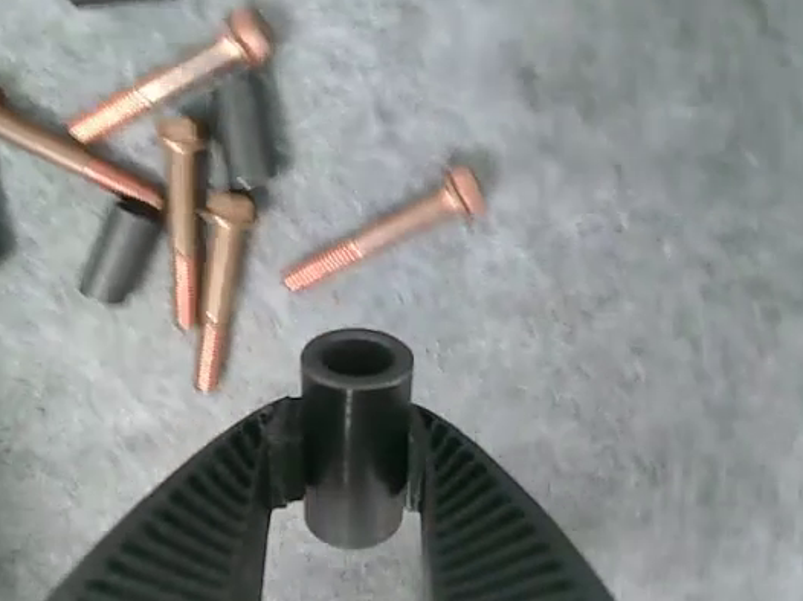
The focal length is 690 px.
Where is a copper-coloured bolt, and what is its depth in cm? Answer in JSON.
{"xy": [460, 197], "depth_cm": 22.6}
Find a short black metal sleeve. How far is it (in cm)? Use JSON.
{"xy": [354, 417], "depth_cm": 11.6}
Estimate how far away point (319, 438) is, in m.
0.12
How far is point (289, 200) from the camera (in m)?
0.24
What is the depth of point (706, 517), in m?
0.26
